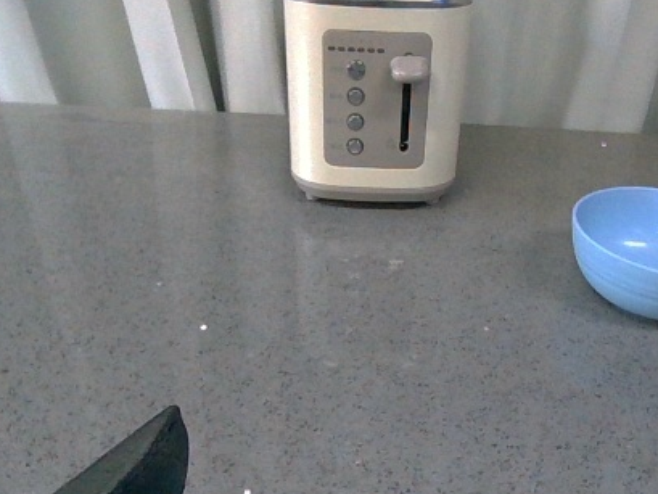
**Question:** How far back from the lens is the spot at pixel <600, 462>?
1. 0.317 m
2. 0.561 m
**Answer:** 1

**Question:** which is nearer, the spot at pixel <626, 325> or the spot at pixel <264, 87>
1. the spot at pixel <626, 325>
2. the spot at pixel <264, 87>
**Answer:** 1

**Question:** Straight-line distance, the spot at pixel <264, 87> to the spot at pixel <554, 287>?
1. 0.888 m
2. 0.477 m
**Answer:** 2

**Question:** Find the depth of the spot at pixel <94, 258>.
1. 0.127 m
2. 0.524 m
3. 0.063 m
4. 0.258 m
**Answer:** 2

**Question:** From the camera, how far is the spot at pixel <444, 292>?
1. 0.251 m
2. 0.469 m
**Answer:** 2

**Question:** Estimate the camera's range to the spot at pixel <554, 287>.
1. 0.814 m
2. 2.430 m
3. 0.471 m
4. 1.407 m
**Answer:** 3

**Question:** Give an estimate of the distance between the spot at pixel <94, 258> and the spot at pixel <444, 292>.
1. 0.414 m
2. 0.276 m
**Answer:** 2

